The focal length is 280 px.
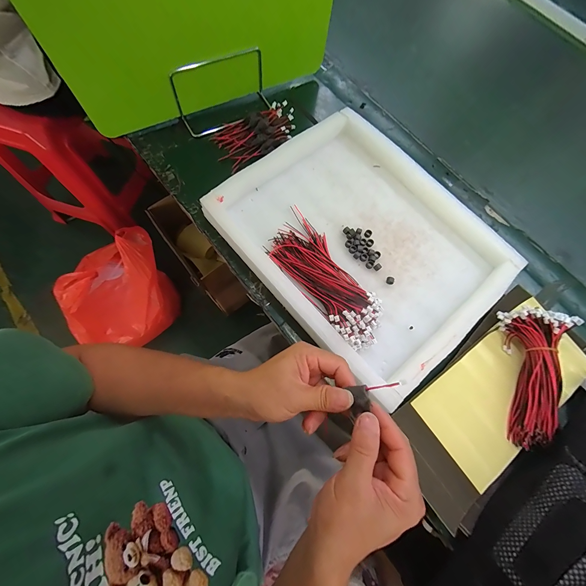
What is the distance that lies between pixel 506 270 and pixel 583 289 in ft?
0.53

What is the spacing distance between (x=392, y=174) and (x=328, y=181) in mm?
104

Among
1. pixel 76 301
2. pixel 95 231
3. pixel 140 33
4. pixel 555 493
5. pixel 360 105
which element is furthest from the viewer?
pixel 95 231

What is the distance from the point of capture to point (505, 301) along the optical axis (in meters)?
0.40

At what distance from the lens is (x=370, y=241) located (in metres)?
0.40

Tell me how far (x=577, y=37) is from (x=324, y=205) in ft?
2.29

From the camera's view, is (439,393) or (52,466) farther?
(439,393)

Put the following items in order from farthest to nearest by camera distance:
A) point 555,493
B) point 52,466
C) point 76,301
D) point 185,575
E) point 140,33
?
point 76,301 → point 140,33 → point 555,493 → point 185,575 → point 52,466

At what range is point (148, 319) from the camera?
0.94 meters

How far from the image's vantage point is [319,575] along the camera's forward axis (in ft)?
0.70

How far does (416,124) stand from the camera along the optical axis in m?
0.60

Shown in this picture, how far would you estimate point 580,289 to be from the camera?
0.43 m

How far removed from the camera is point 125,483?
0.834 ft

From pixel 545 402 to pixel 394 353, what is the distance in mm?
178

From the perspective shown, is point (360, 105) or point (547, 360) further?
point (360, 105)

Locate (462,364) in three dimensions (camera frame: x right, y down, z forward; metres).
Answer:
(0.219, 0.093, 0.368)

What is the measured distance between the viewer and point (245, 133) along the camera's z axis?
45.6 cm

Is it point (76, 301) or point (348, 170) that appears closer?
point (348, 170)

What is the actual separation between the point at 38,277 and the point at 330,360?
5.352 feet

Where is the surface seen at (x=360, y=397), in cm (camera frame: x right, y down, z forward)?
(6.0, 9.3, 25.2)

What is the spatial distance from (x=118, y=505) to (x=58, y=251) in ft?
4.98

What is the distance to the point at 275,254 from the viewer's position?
0.38 m

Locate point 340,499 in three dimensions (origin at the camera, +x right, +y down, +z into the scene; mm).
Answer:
(36, 154, 212)
